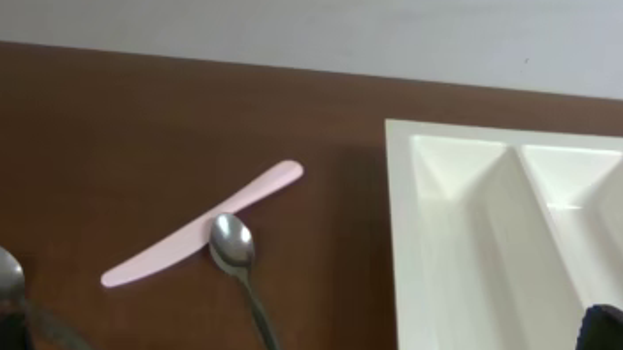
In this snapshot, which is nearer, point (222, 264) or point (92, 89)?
point (222, 264)

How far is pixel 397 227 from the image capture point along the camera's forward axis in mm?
323

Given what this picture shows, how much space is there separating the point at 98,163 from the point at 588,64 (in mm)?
480

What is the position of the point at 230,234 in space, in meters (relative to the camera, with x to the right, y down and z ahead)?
(-0.049, 0.036, 0.353)

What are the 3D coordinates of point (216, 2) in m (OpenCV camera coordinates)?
(-0.100, -0.183, 0.597)

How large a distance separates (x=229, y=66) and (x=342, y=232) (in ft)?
0.975

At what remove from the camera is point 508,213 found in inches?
15.57

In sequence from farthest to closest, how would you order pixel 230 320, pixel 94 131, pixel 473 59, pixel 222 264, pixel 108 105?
pixel 473 59 > pixel 108 105 > pixel 94 131 > pixel 222 264 > pixel 230 320

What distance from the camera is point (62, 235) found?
376 millimetres

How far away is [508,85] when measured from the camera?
60.2 centimetres

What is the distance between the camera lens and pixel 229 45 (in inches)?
24.36

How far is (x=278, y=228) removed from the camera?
1.288ft

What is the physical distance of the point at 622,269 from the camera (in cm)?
37.5

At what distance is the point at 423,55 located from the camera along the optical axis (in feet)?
1.961

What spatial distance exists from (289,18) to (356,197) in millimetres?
252

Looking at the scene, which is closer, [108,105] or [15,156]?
[15,156]

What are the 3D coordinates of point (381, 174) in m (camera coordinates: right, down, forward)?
(0.055, -0.001, 0.455)

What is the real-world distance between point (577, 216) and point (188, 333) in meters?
0.287

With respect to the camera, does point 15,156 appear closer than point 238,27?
Yes

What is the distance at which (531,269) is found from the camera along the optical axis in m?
0.348

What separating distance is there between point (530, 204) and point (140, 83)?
15.33 inches

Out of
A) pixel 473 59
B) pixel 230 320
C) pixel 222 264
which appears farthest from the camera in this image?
pixel 473 59

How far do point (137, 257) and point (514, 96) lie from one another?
0.411 meters
